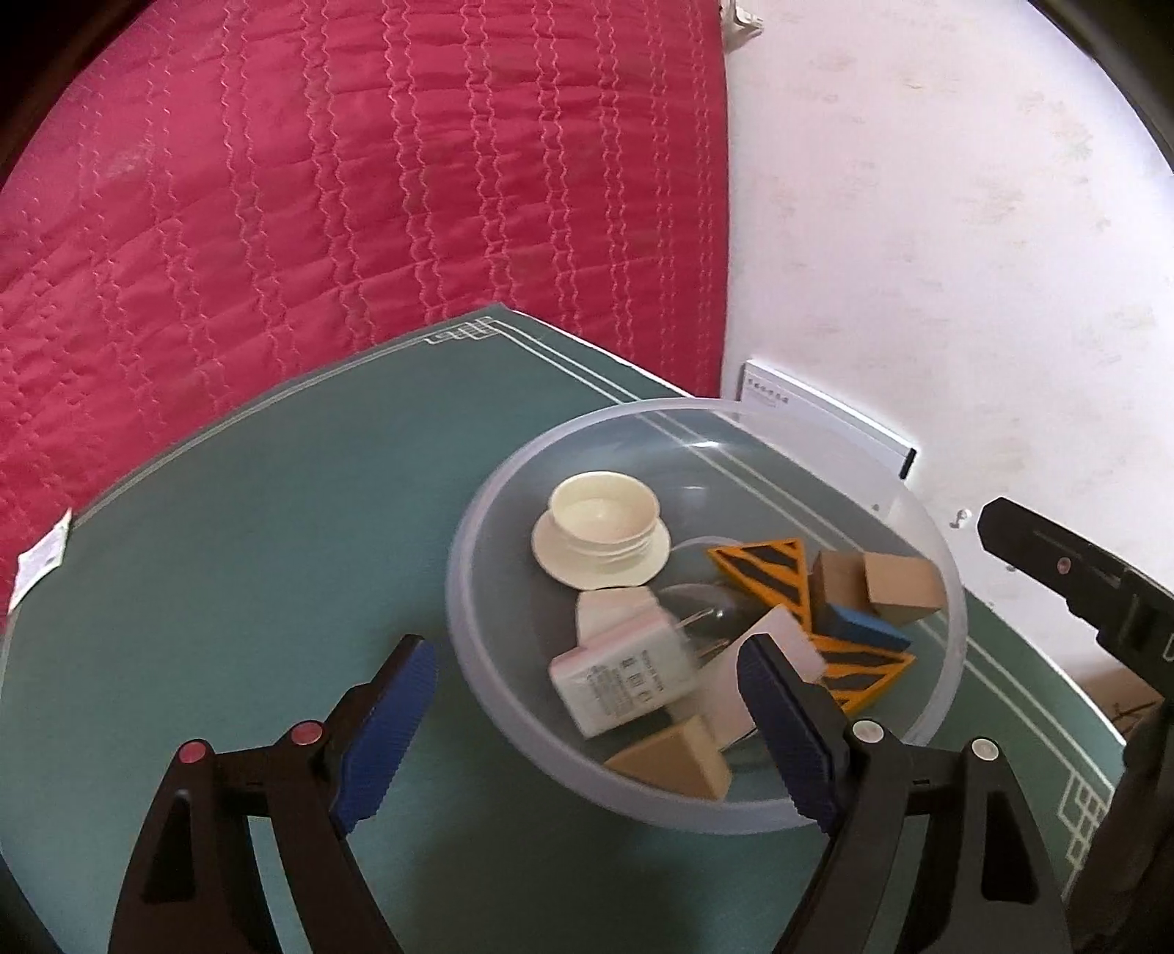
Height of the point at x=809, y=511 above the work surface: 0.0 cm
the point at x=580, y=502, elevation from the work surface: 2.6 cm
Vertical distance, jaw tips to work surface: 4.9 cm
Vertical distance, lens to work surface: 16.5 cm
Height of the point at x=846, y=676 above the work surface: 3.2 cm
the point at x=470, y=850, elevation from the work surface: 0.0 cm
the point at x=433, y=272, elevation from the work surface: 5.8 cm
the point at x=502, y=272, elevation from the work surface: 3.4 cm
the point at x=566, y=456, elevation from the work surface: 2.5 cm
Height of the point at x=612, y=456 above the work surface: 1.6 cm
